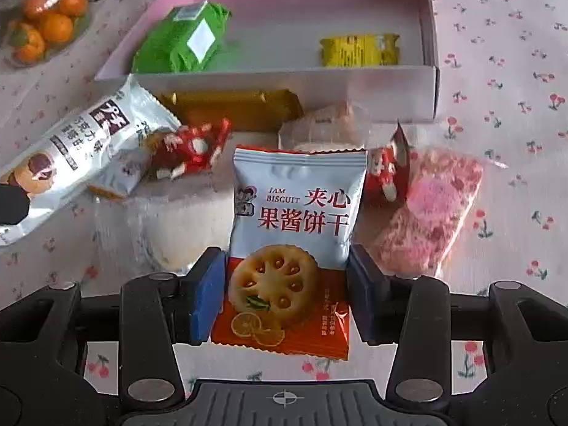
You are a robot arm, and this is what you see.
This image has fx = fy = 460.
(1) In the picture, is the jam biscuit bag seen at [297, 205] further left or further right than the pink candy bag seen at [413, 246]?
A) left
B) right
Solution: A
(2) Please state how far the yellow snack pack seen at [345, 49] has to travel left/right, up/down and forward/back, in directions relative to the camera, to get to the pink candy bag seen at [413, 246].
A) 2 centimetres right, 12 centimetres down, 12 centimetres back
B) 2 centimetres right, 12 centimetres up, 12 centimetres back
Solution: A
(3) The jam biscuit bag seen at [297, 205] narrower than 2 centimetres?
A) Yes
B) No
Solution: B
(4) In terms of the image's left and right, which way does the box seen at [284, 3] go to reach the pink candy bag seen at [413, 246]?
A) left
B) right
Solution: B
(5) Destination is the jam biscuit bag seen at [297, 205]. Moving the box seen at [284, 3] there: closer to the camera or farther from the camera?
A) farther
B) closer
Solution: B
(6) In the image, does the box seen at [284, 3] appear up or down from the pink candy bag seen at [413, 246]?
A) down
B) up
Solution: B
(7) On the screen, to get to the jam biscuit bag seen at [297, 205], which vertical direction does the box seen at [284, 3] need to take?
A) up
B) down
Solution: B
